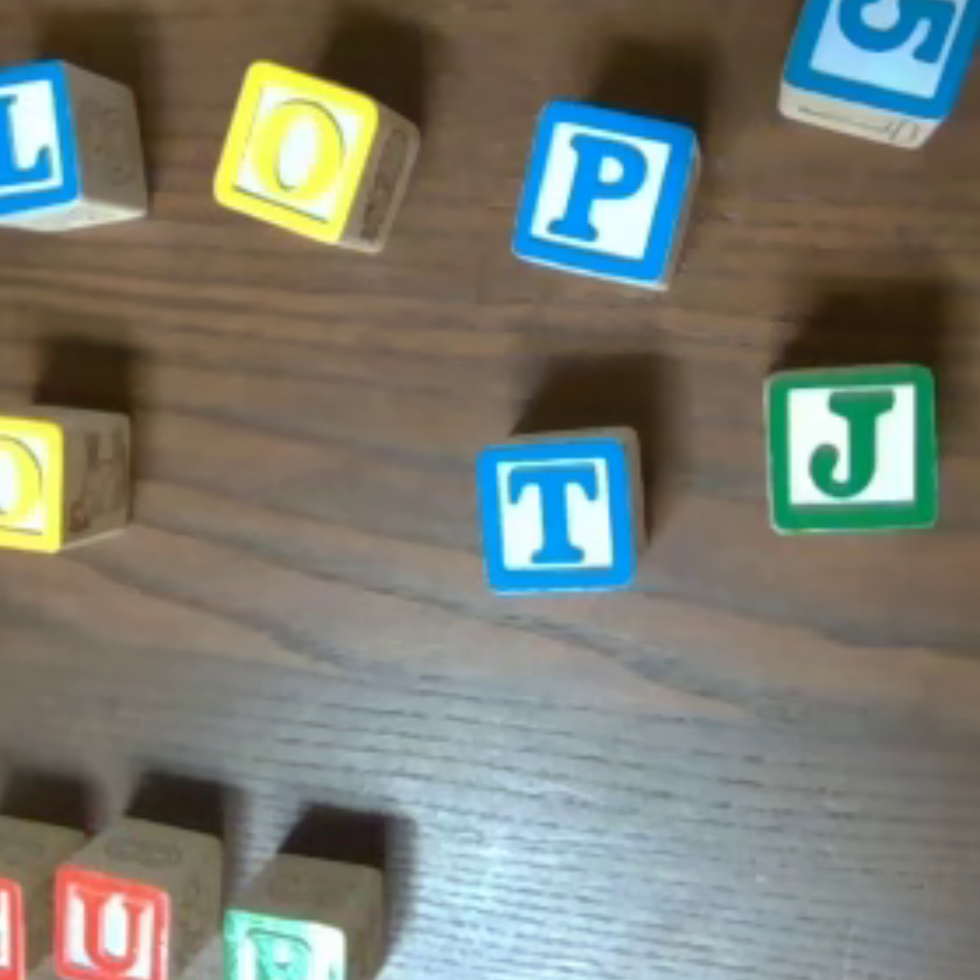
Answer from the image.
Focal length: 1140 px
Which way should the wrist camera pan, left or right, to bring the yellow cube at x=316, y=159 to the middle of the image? left
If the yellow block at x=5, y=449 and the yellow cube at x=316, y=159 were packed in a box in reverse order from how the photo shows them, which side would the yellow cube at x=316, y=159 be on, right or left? left
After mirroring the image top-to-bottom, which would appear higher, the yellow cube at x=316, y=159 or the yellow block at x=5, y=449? the yellow block
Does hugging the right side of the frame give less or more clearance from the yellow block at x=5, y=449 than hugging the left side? more
